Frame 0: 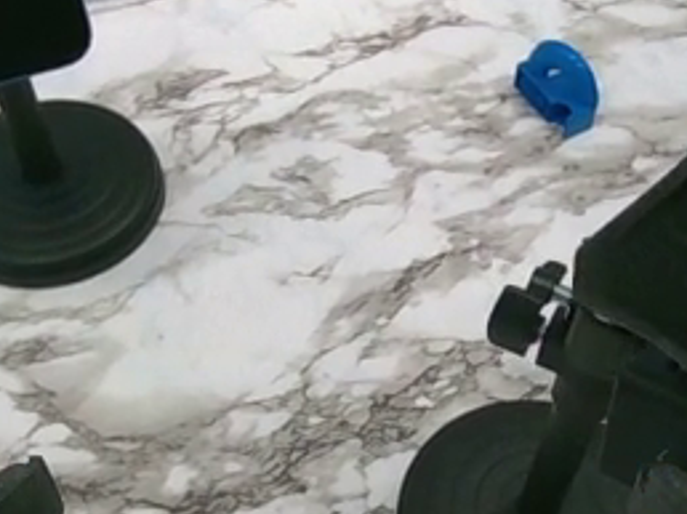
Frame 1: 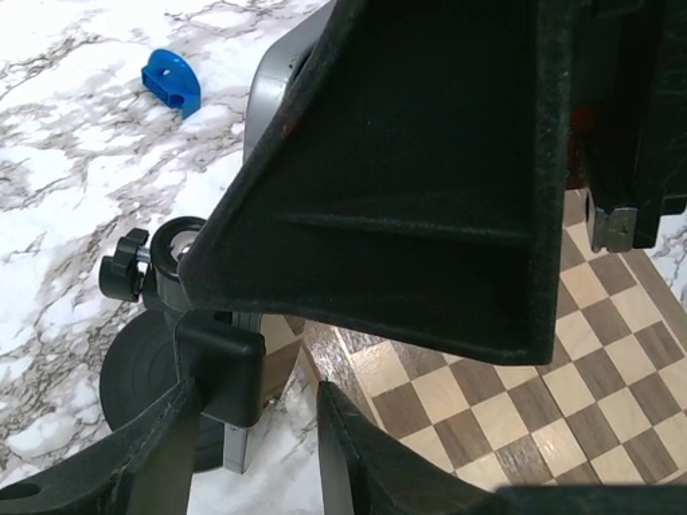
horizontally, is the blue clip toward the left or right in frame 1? left
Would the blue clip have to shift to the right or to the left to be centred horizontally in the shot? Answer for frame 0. left
